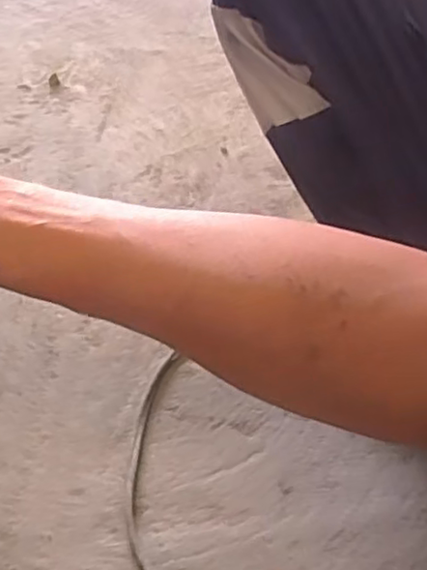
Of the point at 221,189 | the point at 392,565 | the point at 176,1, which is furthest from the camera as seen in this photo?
the point at 176,1

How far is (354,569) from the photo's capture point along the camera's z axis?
565 mm

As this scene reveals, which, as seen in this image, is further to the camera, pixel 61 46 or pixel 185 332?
pixel 61 46

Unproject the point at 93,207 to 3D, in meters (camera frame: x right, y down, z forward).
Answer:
(-0.060, -0.038, 0.317)

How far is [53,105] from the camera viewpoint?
41.22 inches

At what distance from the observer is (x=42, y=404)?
2.191 feet

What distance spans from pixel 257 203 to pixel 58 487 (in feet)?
1.504

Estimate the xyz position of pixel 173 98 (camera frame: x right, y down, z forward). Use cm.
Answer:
(-6.8, -30.7, 106.9)

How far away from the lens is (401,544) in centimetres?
58.3

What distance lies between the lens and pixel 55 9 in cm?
130.3

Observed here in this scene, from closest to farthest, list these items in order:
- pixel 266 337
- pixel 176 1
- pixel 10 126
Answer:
1. pixel 266 337
2. pixel 10 126
3. pixel 176 1

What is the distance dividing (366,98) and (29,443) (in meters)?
0.446

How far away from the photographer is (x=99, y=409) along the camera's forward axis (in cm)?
66.4

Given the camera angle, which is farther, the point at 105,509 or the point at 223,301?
the point at 105,509

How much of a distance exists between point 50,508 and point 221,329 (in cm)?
38.6

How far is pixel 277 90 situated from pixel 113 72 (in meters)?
0.674

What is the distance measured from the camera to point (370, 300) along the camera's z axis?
28.1cm

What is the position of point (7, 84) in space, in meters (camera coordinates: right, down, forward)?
(-0.361, -0.350, 1.112)

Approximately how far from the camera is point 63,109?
1038 millimetres

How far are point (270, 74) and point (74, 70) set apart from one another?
0.702m

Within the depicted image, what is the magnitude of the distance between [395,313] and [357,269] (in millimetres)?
25

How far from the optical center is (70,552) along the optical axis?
22.20 inches

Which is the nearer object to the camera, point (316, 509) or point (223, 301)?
point (223, 301)
